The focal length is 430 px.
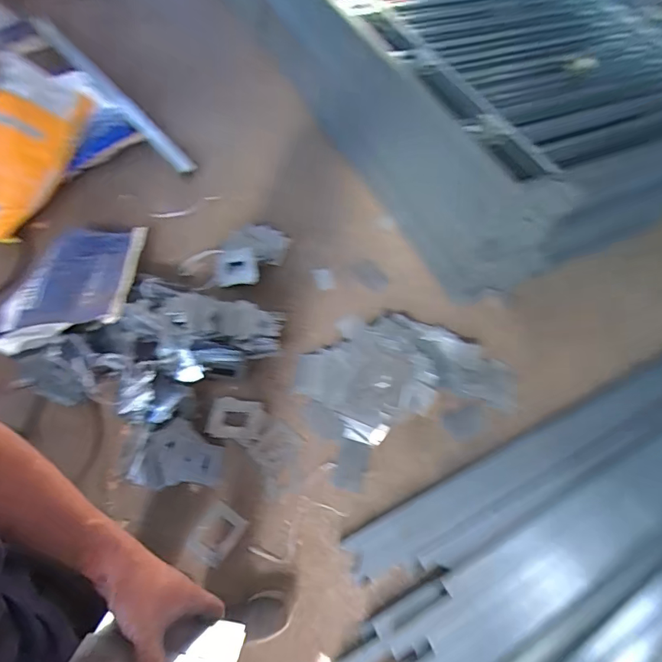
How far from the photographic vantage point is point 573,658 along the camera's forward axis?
3.598 ft

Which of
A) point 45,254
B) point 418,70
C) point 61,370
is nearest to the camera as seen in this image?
point 61,370

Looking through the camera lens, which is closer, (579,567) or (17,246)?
(579,567)

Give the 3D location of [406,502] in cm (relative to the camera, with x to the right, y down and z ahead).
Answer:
(23.4, 53.4, 132.4)

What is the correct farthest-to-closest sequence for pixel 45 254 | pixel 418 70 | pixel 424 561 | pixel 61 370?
pixel 418 70
pixel 45 254
pixel 61 370
pixel 424 561

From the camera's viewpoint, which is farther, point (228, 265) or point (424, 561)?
point (228, 265)

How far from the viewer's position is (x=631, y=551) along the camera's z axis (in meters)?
1.250

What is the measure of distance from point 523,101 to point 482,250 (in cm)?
61.4

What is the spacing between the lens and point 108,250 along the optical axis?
1630 millimetres

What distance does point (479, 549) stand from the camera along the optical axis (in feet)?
4.050

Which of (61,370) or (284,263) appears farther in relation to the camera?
(284,263)

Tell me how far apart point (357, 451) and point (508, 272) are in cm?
94.9

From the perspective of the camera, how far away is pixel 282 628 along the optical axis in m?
1.122

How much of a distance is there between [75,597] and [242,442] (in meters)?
0.860

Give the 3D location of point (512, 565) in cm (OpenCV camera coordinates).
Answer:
(51.7, 66.6, 121.1)

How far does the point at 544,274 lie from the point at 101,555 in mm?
1701

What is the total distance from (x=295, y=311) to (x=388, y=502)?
0.788 metres

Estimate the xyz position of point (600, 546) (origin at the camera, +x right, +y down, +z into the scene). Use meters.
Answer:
(0.796, 0.635, 1.255)

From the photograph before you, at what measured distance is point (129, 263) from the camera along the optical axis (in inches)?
61.53

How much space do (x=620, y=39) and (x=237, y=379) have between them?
2285 mm

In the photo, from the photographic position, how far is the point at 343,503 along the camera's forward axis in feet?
4.359

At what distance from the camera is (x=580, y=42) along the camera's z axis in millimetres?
1936

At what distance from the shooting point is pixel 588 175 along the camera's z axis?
1.389 m
